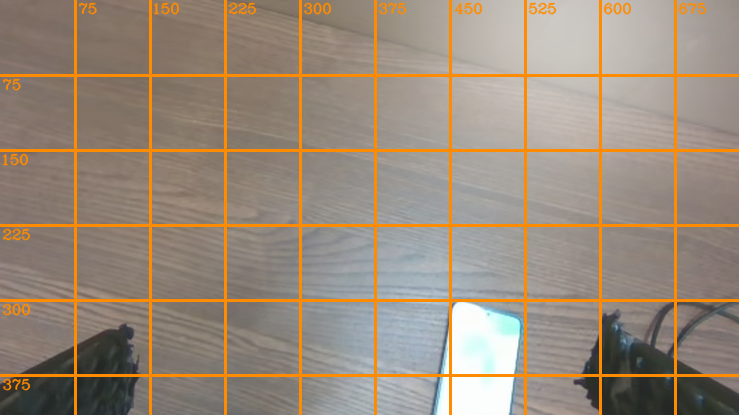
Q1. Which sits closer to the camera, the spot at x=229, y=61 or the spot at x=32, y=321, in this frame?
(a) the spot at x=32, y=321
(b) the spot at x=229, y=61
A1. a

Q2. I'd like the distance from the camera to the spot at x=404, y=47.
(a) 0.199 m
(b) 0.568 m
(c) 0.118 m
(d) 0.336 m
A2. b

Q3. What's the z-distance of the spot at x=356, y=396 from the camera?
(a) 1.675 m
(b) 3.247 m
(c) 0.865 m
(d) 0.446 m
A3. d

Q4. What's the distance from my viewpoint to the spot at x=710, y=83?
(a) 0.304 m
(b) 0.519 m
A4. b

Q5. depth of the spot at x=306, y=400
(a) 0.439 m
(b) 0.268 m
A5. a

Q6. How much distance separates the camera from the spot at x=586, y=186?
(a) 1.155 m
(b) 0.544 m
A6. b

